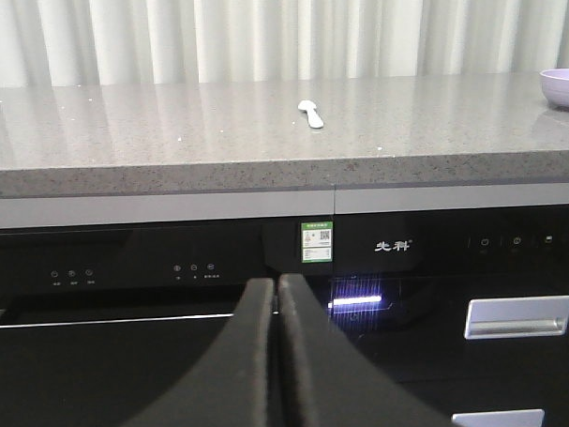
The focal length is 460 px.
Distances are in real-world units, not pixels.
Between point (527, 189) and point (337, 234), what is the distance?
26.7 centimetres

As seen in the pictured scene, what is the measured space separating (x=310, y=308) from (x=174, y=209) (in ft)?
1.84

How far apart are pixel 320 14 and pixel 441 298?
0.77 meters

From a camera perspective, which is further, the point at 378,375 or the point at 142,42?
the point at 142,42

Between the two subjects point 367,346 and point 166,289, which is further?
point 367,346

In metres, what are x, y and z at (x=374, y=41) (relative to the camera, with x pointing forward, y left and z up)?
(1.192, -0.232, 0.443)

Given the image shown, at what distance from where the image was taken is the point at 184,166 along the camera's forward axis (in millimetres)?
607

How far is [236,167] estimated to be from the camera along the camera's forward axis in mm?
610

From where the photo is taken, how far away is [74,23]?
1.15m

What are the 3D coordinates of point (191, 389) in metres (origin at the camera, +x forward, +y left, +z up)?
(0.072, 0.014, -0.027)

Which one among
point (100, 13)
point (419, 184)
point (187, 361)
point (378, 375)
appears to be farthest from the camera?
point (100, 13)

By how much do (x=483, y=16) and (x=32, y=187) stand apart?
43.51 inches

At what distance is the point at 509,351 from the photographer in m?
0.73

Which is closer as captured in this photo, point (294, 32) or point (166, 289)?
point (166, 289)

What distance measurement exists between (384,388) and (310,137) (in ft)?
2.12

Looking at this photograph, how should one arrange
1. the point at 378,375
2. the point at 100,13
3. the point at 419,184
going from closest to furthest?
the point at 378,375 < the point at 419,184 < the point at 100,13

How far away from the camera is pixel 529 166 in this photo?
629 mm

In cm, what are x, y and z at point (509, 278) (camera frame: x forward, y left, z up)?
(72.2, -33.9, -9.7)

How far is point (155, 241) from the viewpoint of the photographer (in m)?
0.66

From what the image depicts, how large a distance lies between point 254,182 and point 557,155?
40.1 cm

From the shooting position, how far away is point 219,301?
0.66 meters

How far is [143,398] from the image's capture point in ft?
2.32

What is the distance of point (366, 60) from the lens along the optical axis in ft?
3.93
